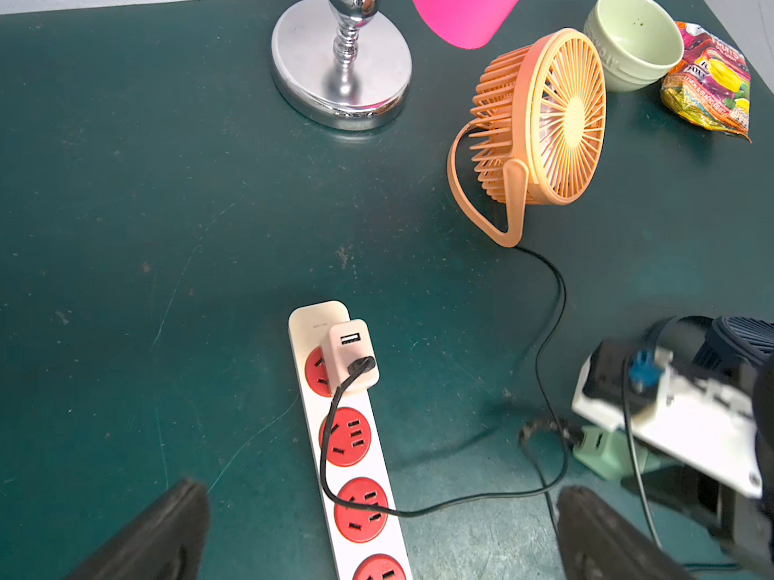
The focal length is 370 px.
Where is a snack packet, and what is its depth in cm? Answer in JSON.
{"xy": [707, 82], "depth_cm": 44.1}
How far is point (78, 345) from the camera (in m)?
0.262
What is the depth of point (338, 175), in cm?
34.8
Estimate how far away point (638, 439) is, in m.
0.215
